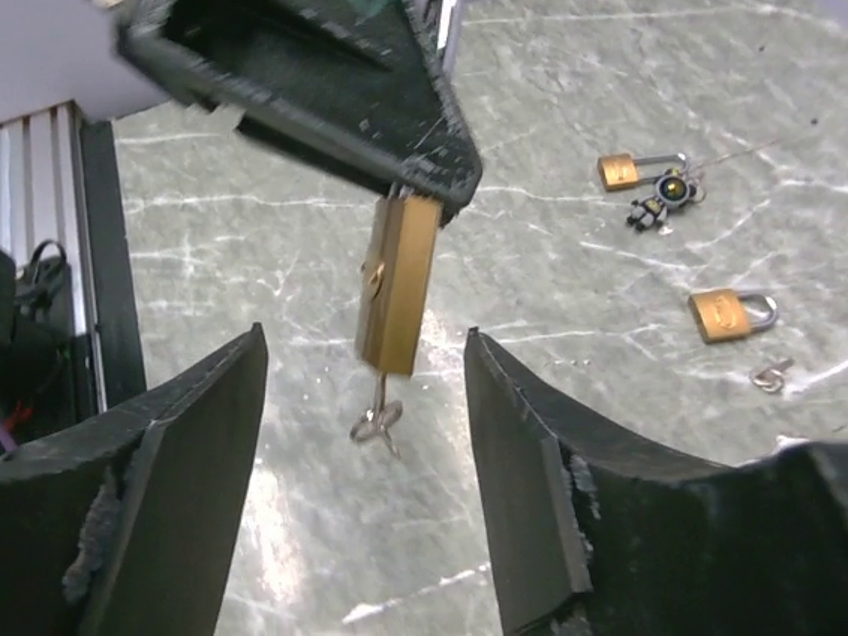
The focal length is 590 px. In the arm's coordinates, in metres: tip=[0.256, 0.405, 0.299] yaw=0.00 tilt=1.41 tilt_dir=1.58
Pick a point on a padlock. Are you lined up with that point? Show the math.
Padlock: at (396, 277)
Spot straight below the gripper: (362, 347)
Gap right in the image ≈ 0.010 m
Gap up in the image ≈ 0.012 m
Image right, in the arm's axes = (cos(yaw), sin(yaw)) = (cos(0.00), sin(0.00)) = (1.000, 0.000)
Image up, in the arm's axes = (-sin(yaw), cos(yaw)) = (0.000, 1.000)
Move = gap right · image right + gap up · image up = 0.010 · (1.000, 0.000) + 0.012 · (0.000, 1.000) = (0.010, 0.012) m
Target = tip + move = (0.256, 0.405) + (0.010, 0.012) = (0.266, 0.417) m
Length of the move = √(0.010² + 0.012²) = 0.016 m
Lined up (within 0.02 m)? 0.016 < 0.02, so yes
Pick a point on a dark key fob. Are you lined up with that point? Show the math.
Dark key fob: at (670, 199)
Spot straight below the gripper: (362, 347)
Gap right in the image ≈ 0.205 m
Gap up in the image ≈ 0.231 m
Image right, in the arm's axes = (cos(yaw), sin(yaw)) = (cos(0.00), sin(0.00)) = (1.000, 0.000)
Image up, in the arm's axes = (-sin(yaw), cos(yaw)) = (0.000, 1.000)
Move = gap right · image right + gap up · image up = 0.205 · (1.000, 0.000) + 0.231 · (0.000, 1.000) = (0.205, 0.231) m
Target = tip + move = (0.256, 0.405) + (0.205, 0.231) = (0.461, 0.636) m
Length of the move = √(0.205² + 0.231²) = 0.309 m
Lined up (within 0.02 m)? 0.309 ≥ 0.02, so no
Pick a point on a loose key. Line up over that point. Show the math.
Loose key: at (769, 373)
Spot straight below the gripper: (362, 347)
Gap right in the image ≈ 0.245 m
Gap up in the image ≈ 0.090 m (as if seen from straight overhead; perspective puts the point's pixel below the landing spot)
Image right, in the arm's axes = (cos(yaw), sin(yaw)) = (cos(0.00), sin(0.00)) = (1.000, 0.000)
Image up, in the arm's axes = (-sin(yaw), cos(yaw)) = (0.000, 1.000)
Move = gap right · image right + gap up · image up = 0.245 · (1.000, 0.000) + 0.090 · (0.000, 1.000) = (0.245, 0.090) m
Target = tip + move = (0.256, 0.405) + (0.245, 0.090) = (0.501, 0.495) m
Length of the move = √(0.245² + 0.090²) = 0.261 m
Lined up before moving (within 0.02 m)? 0.261 ≥ 0.02, so no
